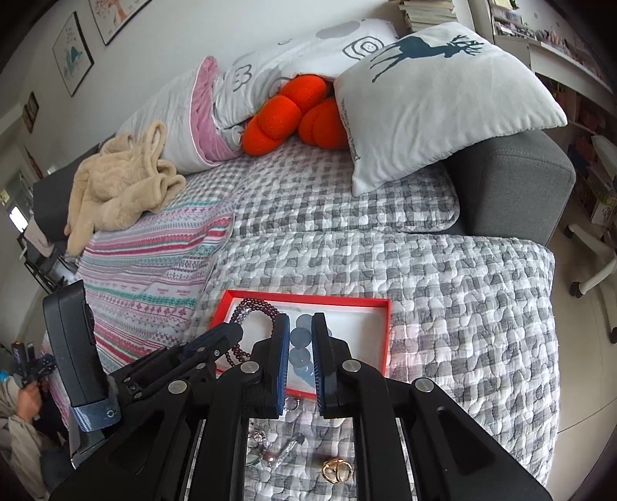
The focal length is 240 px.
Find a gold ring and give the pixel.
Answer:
(336, 469)

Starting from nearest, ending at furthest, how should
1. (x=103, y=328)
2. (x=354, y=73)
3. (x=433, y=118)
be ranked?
(x=433, y=118), (x=354, y=73), (x=103, y=328)

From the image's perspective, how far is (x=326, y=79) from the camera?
20.46 inches

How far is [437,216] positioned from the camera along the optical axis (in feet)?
1.076

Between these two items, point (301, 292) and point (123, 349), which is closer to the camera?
point (301, 292)

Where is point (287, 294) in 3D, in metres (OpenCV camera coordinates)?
(-0.014, 0.034, 0.233)

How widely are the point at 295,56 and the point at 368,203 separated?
0.564 metres

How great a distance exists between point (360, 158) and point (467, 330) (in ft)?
0.970

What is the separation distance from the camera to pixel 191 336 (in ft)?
1.003

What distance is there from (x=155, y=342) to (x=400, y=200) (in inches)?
19.63

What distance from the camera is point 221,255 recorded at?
407 mm

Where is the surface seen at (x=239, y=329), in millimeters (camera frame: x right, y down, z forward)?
(-55, 62, 201)

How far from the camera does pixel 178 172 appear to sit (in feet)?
2.546

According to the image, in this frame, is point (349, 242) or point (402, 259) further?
point (349, 242)

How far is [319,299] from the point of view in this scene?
0.735 ft

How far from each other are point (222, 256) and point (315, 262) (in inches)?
7.08

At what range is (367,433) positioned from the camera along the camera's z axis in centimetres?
4.6

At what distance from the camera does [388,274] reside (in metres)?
0.276
